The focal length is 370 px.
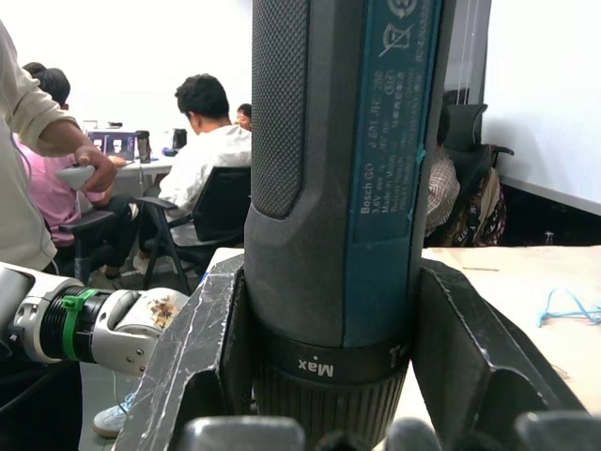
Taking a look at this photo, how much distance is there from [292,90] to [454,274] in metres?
0.05

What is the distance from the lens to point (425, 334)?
77 millimetres

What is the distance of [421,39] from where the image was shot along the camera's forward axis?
0.06 m

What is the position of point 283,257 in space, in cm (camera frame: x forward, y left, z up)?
(6.8, 0.4, -0.6)

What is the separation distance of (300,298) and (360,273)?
12 millimetres

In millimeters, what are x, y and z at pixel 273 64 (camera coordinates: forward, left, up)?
(62, 5, 27)

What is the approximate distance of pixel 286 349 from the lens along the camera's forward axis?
0.07 metres

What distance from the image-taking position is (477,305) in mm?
67

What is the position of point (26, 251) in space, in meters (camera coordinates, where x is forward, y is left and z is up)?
(0.669, 0.509, -0.053)

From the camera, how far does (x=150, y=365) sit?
0.06 m

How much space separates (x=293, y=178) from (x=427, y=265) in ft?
0.12

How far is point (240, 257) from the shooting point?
0.285 feet

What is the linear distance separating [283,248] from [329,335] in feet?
0.06

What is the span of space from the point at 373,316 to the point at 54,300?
1.009 ft

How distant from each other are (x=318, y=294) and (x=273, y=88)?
37mm

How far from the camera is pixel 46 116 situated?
691mm

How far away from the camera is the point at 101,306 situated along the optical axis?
284 mm

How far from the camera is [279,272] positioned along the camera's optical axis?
2.72 inches
